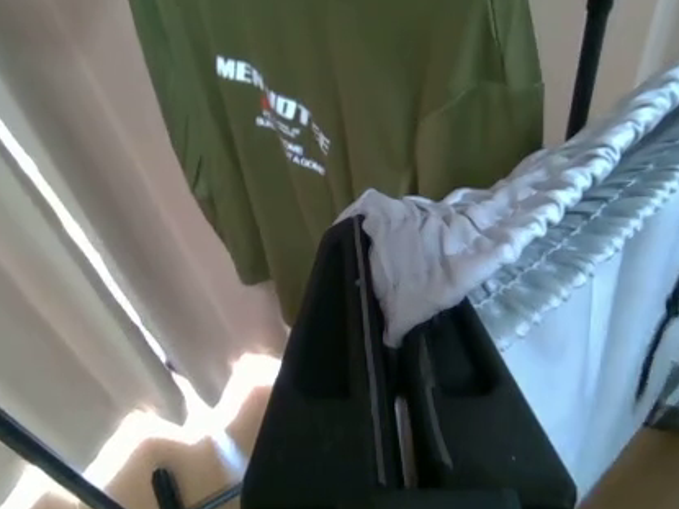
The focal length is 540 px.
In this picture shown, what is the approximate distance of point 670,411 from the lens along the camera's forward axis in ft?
2.845

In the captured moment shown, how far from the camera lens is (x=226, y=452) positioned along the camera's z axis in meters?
0.986

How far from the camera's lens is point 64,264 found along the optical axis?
0.678 meters

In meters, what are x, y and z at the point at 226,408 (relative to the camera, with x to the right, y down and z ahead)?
(-0.222, 0.301, 1.041)

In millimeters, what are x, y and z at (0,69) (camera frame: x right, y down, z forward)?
(-326, -178, 507)

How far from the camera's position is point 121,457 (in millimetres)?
971

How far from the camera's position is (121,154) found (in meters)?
0.669

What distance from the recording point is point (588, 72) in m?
0.589

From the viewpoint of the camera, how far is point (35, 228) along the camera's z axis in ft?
2.088

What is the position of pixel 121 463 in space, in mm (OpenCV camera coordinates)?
(-403, 388, 976)

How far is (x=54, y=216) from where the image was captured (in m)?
0.637

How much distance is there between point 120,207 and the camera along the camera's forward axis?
0.698 metres

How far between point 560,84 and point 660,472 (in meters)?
0.671
